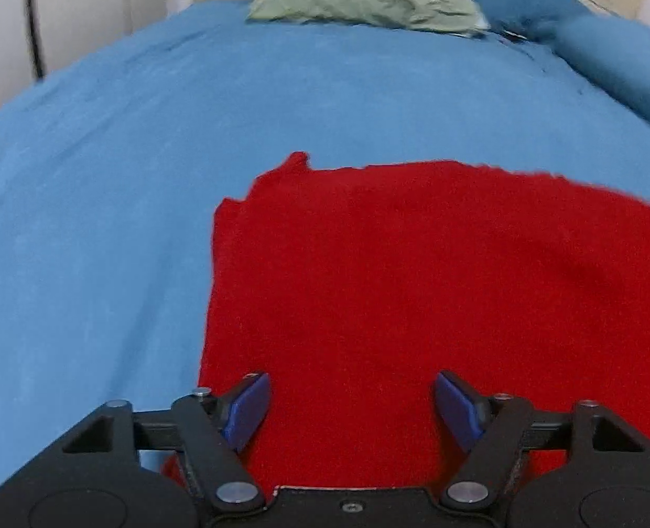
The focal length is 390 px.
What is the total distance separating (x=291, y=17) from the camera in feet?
2.75

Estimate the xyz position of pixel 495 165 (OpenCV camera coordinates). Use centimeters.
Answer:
(14.2, -8.6, 29.8)

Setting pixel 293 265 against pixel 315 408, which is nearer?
pixel 315 408

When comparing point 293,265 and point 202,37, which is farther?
point 202,37

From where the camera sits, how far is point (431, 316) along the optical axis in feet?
0.53

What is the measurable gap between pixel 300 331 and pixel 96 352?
9.9cm

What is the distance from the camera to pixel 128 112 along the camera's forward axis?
0.37 metres

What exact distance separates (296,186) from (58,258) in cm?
15.8

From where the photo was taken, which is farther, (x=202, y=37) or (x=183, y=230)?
(x=202, y=37)

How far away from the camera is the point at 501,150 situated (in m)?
0.32

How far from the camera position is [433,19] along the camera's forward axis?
2.768 ft

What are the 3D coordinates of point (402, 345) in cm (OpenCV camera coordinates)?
(3.1, 3.3, 15.2)

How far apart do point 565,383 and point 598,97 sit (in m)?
0.76

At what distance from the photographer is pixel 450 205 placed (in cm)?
21.7

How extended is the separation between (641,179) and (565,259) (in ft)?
0.90

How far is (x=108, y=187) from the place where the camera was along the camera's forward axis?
0.846 ft

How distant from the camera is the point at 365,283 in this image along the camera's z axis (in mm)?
174

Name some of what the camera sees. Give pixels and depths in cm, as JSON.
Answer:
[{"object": "green pillow", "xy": [368, 6], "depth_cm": 83.9}, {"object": "red cloth", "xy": [462, 294], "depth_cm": 17.2}, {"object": "blue bed sheet", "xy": [68, 216], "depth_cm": 23.2}]
